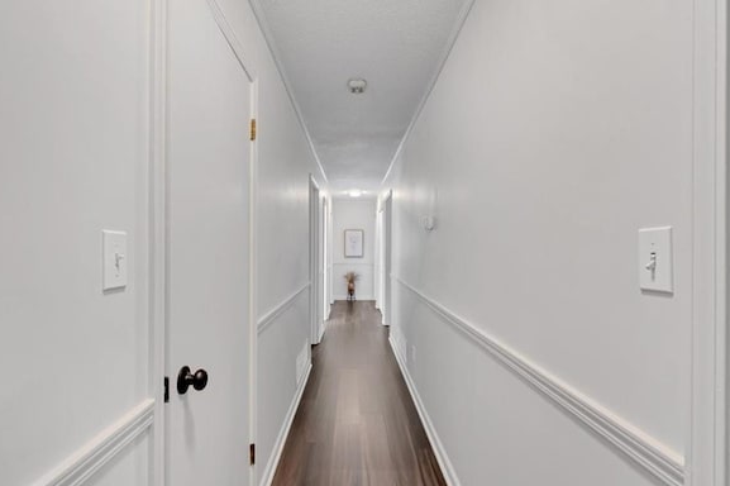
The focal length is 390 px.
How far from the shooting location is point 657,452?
0.68 m

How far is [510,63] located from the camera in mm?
1355

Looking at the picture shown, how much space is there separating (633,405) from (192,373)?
1056mm

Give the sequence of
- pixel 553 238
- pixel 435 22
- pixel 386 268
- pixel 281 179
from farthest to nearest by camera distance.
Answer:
1. pixel 386 268
2. pixel 281 179
3. pixel 435 22
4. pixel 553 238

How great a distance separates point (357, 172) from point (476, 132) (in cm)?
416

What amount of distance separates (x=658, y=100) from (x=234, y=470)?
1678 mm

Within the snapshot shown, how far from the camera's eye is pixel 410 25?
78.9 inches

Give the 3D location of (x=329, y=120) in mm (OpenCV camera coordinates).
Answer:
(-318, -1083, 3491)

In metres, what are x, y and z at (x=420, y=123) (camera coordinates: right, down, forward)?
(0.43, -0.93, 3.08)

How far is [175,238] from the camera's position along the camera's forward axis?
3.29ft

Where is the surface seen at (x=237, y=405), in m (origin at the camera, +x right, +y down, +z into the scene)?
(-0.50, 0.63, 1.50)

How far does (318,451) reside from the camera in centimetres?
238

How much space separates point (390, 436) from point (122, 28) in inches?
101

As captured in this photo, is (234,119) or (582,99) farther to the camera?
(234,119)

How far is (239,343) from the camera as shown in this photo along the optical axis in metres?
1.54

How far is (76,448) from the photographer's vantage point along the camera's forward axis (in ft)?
2.20

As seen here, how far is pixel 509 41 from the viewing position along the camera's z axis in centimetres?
137

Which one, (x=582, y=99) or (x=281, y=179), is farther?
(x=281, y=179)

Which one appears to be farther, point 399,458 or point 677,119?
point 399,458

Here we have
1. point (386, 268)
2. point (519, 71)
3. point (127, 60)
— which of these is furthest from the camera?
point (386, 268)

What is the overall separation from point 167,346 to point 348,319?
5.73 metres

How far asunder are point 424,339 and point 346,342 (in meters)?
2.33

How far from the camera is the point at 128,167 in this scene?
0.83m
